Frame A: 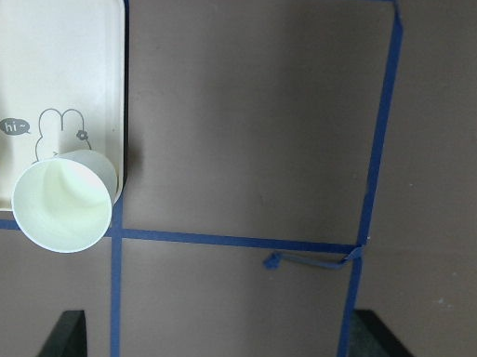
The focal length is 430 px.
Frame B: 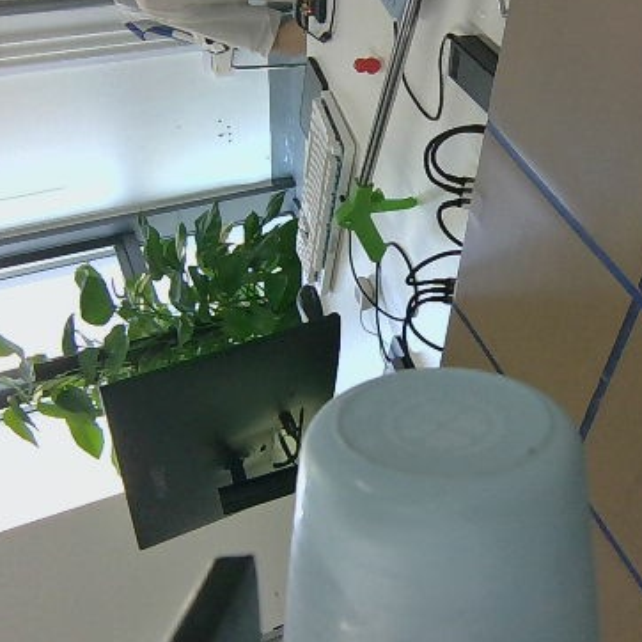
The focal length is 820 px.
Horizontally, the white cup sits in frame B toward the right.
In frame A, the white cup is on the left.
